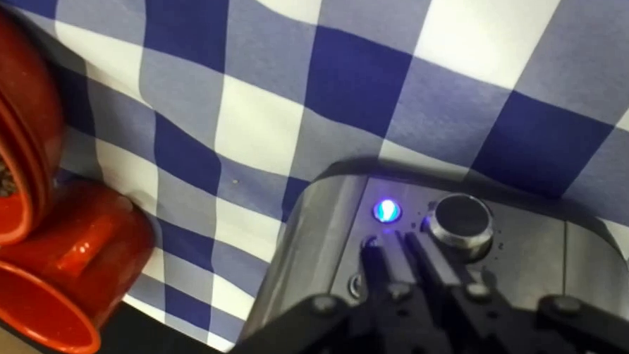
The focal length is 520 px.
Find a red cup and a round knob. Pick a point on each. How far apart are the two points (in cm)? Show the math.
Red cup: at (53, 280), depth ≈ 28.9 cm
Round knob: at (461, 230), depth ≈ 19.2 cm
Gap across the image ≈ 20.2 cm
Depth gap = 28.9 - 19.2 = 9.7 cm
Distance = √(gap across the image² + depth gap²) = √(20.2² + 9.7²) = 22.4 cm
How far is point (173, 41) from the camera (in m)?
0.240
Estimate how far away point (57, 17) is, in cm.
24.9
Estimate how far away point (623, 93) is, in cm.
18.7
